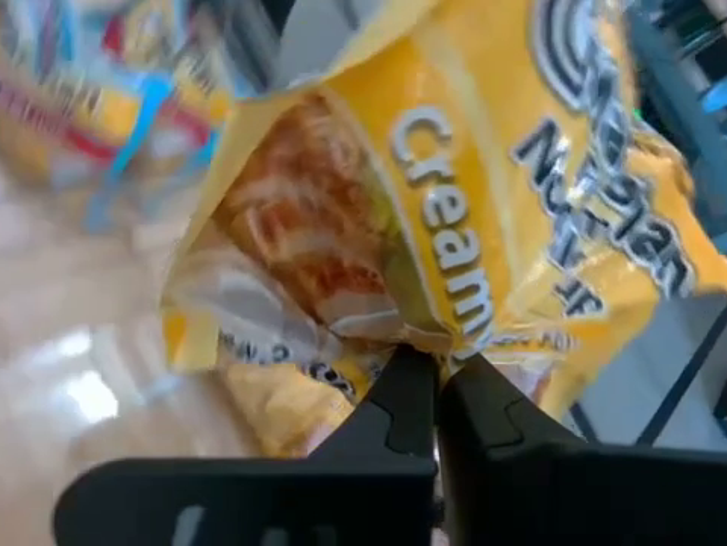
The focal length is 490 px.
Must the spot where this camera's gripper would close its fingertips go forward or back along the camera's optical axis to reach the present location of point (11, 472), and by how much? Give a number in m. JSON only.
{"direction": "forward", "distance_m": 0.156}

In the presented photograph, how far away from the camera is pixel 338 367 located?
0.346 ft

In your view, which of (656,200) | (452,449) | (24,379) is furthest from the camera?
(24,379)

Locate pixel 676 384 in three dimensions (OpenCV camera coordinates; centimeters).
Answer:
(130.1, 46.3, 197.8)

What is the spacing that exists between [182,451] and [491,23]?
31.1 centimetres

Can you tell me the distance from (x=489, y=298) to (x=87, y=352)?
0.971 ft

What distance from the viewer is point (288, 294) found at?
0.101 metres

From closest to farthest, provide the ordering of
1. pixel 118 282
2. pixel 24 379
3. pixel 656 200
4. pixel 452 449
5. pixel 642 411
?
pixel 452 449 → pixel 656 200 → pixel 24 379 → pixel 118 282 → pixel 642 411

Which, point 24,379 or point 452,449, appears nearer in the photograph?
point 452,449

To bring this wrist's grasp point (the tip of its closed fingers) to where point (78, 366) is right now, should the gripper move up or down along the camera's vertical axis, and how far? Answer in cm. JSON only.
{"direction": "down", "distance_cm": 3.7}

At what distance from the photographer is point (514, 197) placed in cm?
8.6

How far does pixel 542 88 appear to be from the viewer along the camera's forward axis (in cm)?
8.3

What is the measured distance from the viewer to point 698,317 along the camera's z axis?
2.335 m

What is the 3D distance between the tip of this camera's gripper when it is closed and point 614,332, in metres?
0.047

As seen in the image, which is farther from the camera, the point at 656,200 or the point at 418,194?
the point at 656,200

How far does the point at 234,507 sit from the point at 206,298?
73 millimetres

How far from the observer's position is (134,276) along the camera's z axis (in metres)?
0.341

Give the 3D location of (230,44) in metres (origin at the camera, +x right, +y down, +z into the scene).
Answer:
(-0.100, -0.173, 0.373)

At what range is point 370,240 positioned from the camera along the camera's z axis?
0.089 m

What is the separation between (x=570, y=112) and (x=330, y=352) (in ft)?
0.215

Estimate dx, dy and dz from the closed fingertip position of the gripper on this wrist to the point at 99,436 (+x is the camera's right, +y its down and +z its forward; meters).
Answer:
(-0.171, 0.077, 0.183)

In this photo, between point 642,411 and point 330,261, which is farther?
point 642,411

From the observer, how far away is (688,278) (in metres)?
0.116

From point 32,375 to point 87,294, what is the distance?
5.8cm

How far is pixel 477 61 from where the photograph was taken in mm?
79

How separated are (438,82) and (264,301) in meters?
0.054

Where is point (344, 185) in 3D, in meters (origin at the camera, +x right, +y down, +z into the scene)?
(-0.003, -0.015, 0.087)
